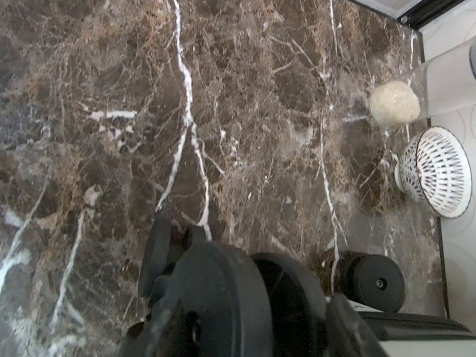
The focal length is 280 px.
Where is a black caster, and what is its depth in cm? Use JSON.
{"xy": [374, 285], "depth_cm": 31.4}
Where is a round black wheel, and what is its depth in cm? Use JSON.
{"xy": [215, 283], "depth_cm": 8.7}
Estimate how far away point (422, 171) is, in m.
0.42
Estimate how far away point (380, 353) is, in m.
0.07
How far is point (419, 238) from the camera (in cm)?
41.1
